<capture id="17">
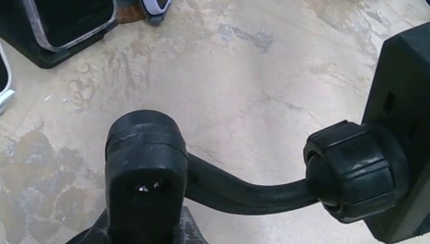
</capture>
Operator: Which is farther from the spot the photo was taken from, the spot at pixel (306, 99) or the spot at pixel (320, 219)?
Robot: the spot at pixel (306, 99)
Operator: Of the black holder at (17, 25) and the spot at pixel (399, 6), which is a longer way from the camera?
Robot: the spot at pixel (399, 6)
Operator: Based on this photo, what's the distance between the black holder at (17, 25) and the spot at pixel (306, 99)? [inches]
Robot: 9.8 in
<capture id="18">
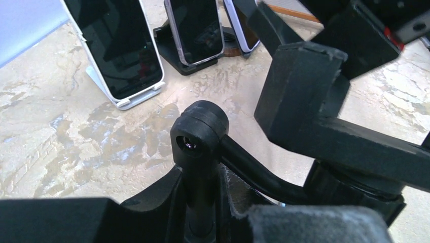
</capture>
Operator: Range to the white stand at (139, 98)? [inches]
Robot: 11.0 in
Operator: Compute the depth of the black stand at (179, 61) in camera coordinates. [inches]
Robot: 13.1 in
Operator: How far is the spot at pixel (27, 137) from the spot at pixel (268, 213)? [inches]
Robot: 12.1 in
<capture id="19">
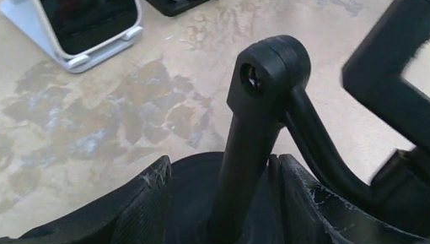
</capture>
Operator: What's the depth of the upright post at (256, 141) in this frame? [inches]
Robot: 5.4 in
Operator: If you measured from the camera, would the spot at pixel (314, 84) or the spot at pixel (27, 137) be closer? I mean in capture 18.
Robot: the spot at pixel (314, 84)
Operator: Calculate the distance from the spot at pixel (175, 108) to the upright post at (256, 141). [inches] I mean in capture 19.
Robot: 5.9 in
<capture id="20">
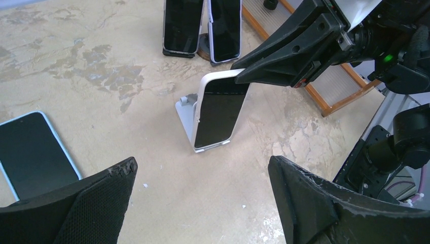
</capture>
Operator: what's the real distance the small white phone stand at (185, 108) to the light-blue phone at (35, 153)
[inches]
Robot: 9.5 in
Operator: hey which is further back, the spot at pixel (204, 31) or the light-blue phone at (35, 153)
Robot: the spot at pixel (204, 31)
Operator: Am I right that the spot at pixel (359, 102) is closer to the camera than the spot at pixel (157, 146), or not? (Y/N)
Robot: N
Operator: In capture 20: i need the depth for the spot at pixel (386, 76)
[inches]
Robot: 11.0 in
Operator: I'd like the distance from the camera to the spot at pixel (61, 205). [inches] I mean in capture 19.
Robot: 9.0 in
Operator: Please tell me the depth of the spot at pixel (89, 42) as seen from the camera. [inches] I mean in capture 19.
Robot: 10.9 in
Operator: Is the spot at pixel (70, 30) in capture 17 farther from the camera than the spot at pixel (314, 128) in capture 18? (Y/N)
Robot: Y
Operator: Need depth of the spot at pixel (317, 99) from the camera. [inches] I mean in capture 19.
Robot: 11.8 in
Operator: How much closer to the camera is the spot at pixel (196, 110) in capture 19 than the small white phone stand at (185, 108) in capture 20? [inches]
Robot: 5.7 in
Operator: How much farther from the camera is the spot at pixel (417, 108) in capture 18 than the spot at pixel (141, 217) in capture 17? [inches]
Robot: 8.6 in
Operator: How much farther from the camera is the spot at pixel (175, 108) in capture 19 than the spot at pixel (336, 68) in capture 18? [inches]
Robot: 7.6 in
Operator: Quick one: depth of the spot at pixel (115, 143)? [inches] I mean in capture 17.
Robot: 3.7 in
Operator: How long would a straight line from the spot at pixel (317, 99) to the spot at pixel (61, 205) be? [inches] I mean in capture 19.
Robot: 8.0 in
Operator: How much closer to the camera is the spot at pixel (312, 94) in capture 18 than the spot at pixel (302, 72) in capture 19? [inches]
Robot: 1.3 in
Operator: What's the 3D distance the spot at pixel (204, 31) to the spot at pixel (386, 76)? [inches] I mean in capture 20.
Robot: 16.3 in
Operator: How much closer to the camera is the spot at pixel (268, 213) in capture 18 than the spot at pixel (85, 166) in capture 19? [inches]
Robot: 8.3 in
